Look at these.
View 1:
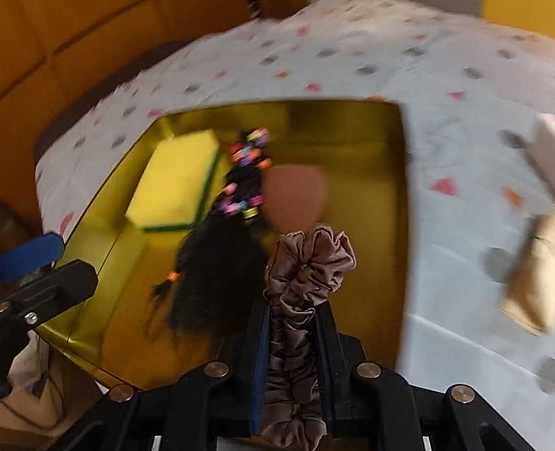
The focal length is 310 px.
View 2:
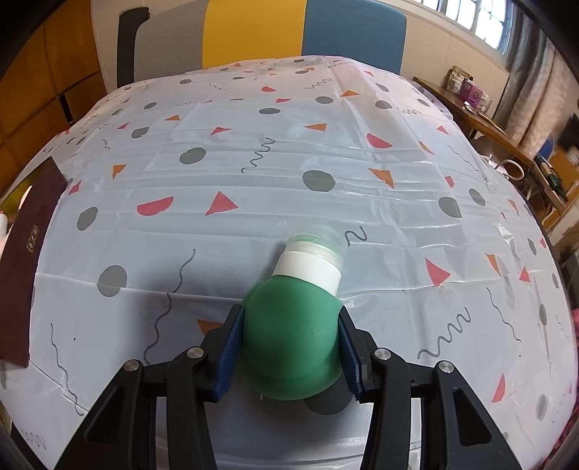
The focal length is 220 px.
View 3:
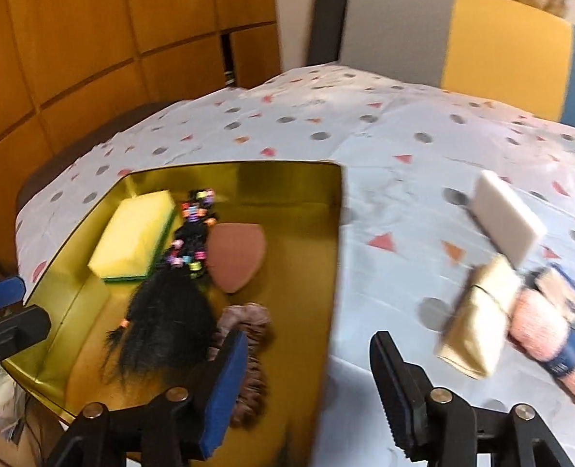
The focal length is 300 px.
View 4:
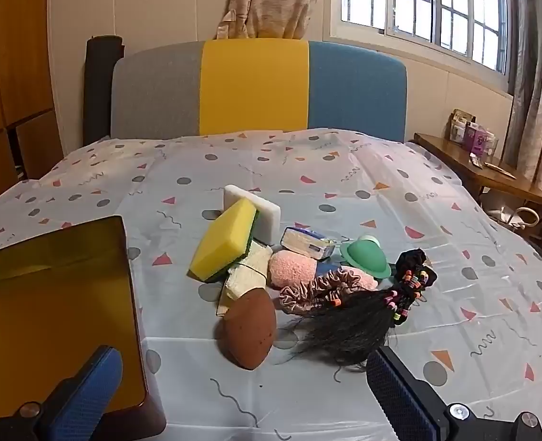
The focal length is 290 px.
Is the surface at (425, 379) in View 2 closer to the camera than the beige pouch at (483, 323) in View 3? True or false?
true

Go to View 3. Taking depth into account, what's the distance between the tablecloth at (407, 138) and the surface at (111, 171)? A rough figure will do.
approx. 529 millimetres

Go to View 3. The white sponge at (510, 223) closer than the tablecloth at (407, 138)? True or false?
true

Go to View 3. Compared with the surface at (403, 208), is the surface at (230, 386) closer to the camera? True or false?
true

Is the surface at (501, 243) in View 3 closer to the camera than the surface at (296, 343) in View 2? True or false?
false

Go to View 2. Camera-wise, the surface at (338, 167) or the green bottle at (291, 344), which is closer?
the green bottle at (291, 344)

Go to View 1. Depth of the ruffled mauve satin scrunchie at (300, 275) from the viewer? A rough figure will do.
approx. 114 millimetres

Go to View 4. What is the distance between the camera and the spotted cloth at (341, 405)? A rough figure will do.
approx. 211 millimetres

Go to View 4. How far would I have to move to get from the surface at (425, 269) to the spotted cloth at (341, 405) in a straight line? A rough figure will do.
approx. 219 millimetres

